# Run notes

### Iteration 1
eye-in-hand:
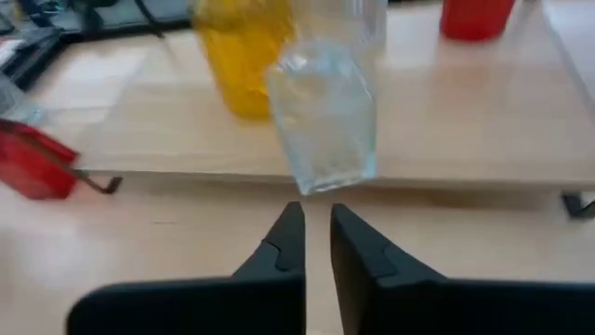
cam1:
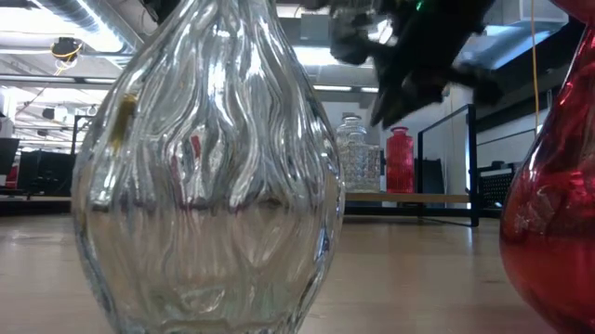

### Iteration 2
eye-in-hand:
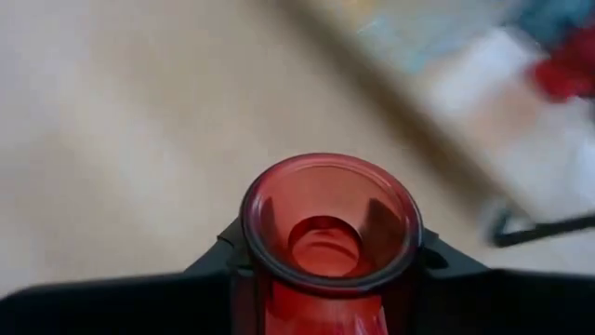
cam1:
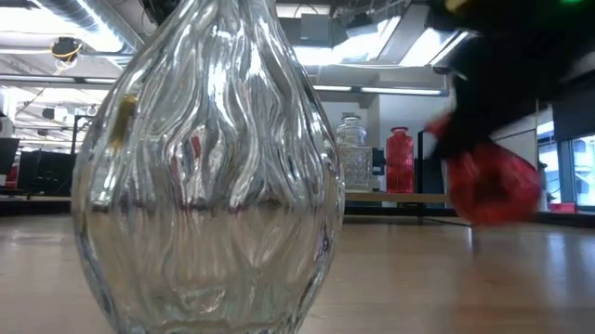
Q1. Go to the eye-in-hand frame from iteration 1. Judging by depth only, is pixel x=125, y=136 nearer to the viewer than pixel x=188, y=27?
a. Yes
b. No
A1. a. Yes

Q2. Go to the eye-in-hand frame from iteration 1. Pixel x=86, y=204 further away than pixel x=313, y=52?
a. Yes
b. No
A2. a. Yes

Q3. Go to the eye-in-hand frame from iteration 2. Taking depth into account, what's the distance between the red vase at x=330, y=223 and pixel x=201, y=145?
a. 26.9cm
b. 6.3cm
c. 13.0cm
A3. c. 13.0cm

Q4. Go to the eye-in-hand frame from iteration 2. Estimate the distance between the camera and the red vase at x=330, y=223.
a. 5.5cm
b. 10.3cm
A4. b. 10.3cm

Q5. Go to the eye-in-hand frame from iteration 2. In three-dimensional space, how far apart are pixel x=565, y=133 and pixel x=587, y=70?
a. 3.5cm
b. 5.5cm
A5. b. 5.5cm

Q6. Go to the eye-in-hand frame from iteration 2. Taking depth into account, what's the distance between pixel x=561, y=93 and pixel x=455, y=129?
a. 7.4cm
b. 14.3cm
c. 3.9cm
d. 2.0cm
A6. b. 14.3cm

